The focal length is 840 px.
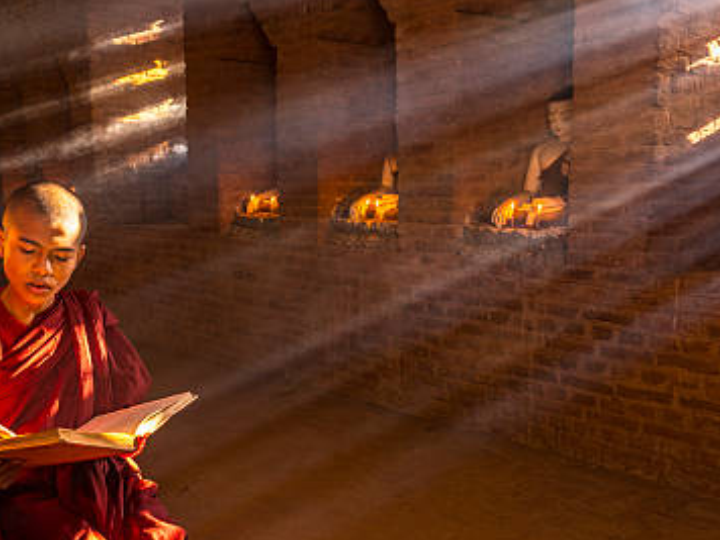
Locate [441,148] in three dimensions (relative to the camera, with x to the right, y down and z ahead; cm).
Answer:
(61, -92, 656)

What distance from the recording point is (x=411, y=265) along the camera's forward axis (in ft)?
22.2

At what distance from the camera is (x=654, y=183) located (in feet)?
17.5

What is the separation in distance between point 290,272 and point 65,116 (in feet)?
16.0

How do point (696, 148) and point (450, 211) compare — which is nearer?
point (696, 148)

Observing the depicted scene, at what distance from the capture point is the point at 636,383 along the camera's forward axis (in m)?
5.42

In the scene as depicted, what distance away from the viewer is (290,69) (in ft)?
25.0

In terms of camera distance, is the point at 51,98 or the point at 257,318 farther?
the point at 51,98

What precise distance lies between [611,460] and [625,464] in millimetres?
98

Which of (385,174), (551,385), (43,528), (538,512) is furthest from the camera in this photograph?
(385,174)

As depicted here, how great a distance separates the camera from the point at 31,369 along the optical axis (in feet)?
8.09

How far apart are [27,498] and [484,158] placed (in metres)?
4.97

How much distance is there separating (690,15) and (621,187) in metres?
1.11

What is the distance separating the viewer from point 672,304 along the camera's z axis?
5238 millimetres

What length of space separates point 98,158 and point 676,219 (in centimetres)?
733

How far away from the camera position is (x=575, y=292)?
573 centimetres

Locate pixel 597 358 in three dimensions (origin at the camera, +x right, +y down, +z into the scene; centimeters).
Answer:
(153, 58, 561)

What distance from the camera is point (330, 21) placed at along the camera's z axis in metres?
7.28

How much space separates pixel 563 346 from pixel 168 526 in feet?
12.4

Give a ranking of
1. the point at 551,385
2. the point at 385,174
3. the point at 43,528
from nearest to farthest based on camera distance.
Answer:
1. the point at 43,528
2. the point at 551,385
3. the point at 385,174

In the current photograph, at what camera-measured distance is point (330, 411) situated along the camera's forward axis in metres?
6.87

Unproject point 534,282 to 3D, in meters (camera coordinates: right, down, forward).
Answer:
(1.20, 0.09, 5.95)

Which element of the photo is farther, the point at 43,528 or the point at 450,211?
the point at 450,211
